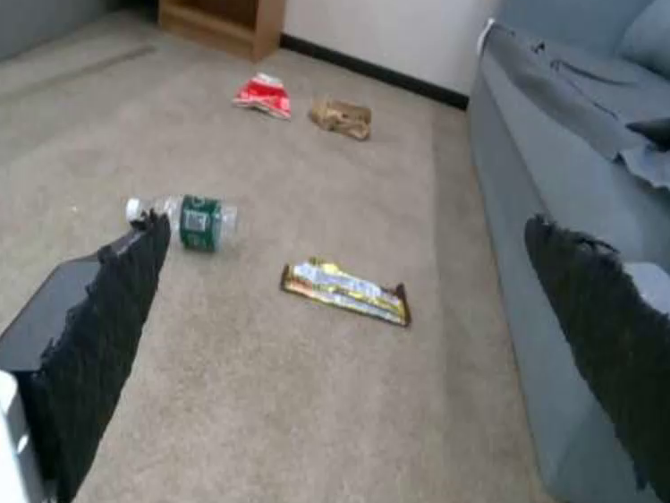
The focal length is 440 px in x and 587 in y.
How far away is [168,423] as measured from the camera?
468 millimetres

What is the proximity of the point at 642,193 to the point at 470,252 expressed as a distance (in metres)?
0.505

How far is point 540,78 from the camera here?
79.0 cm

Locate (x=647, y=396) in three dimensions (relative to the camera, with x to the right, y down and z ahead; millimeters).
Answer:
(61, 21, 88)

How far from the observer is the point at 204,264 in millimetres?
678

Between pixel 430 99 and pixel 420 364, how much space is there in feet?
4.473

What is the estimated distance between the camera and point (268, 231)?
795 millimetres

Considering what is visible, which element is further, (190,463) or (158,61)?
(158,61)

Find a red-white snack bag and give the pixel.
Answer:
(263,96)

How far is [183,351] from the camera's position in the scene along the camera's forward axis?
1.785 feet

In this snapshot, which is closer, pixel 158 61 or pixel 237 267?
pixel 237 267

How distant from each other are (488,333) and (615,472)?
27.5 centimetres

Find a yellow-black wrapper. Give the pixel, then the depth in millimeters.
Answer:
(345, 291), 719 millimeters

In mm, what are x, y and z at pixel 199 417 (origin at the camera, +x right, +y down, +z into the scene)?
(-153, 140, 486)

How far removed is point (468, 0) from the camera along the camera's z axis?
1.687 m

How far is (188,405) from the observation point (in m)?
0.491

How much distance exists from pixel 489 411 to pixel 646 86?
0.655 metres

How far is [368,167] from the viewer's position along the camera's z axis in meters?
1.131

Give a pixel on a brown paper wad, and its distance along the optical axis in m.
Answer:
(341, 117), 1.253 m
